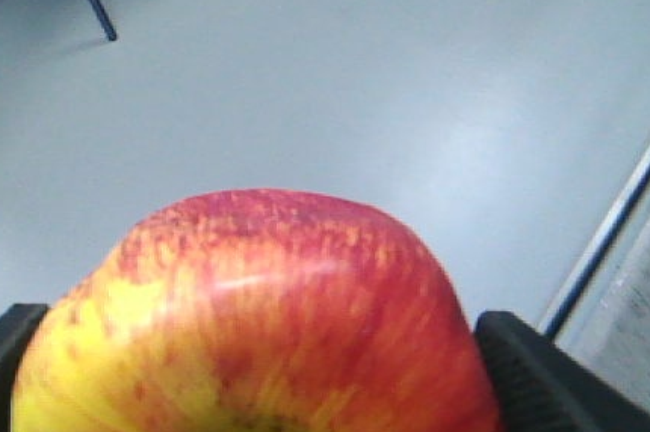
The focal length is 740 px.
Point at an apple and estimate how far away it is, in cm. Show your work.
Position in the image: (260, 387)
Edges: (18, 375), (485, 375)
Apparent size = 485 - 18 = 467 px
Actual size ≈ 5.7 cm
Distance = focal length × actual size / apparent size = 740 × 5.7 / 467 = 9.0 cm
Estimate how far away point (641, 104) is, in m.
1.355
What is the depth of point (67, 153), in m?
1.397
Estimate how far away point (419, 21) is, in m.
1.498
